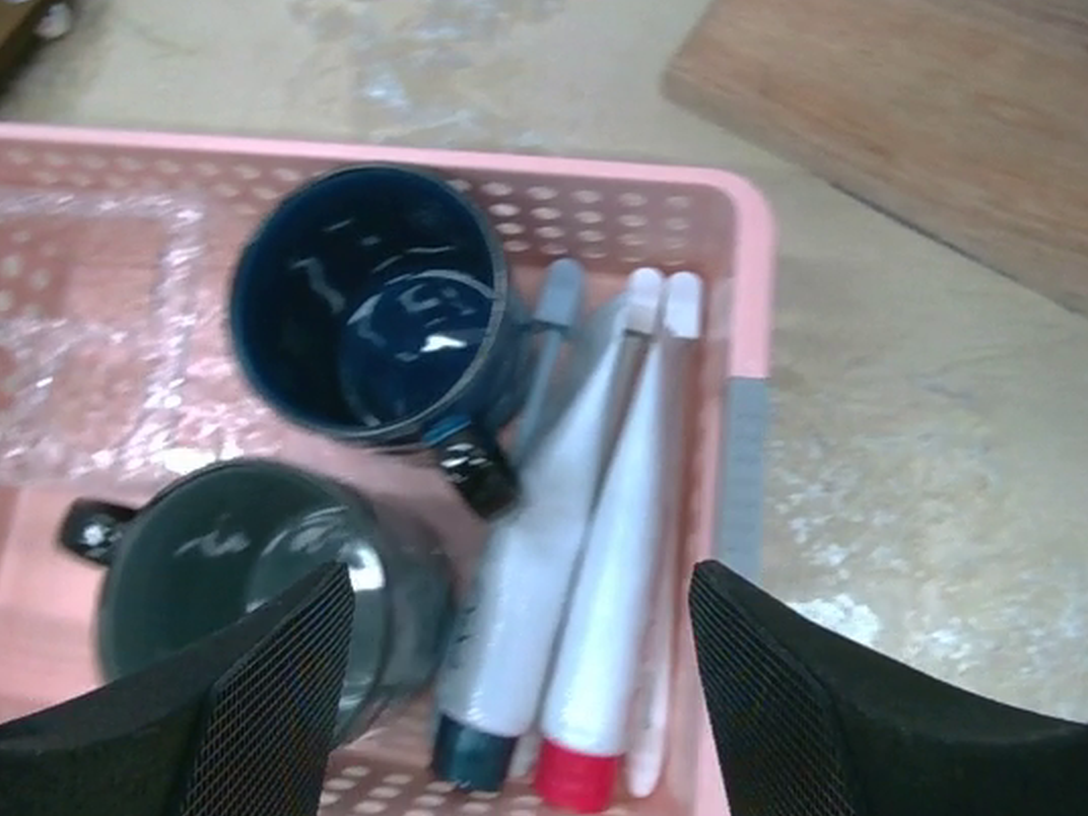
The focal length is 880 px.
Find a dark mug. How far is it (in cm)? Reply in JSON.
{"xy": [252, 520], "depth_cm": 27.1}
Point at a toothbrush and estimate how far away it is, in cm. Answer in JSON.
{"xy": [587, 703], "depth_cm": 28.5}
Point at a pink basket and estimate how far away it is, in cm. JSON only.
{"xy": [37, 384], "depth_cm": 28.1}
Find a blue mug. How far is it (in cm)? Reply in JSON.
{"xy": [378, 313], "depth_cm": 33.6}
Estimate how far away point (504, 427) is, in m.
0.324
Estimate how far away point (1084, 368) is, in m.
0.325
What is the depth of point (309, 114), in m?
0.390
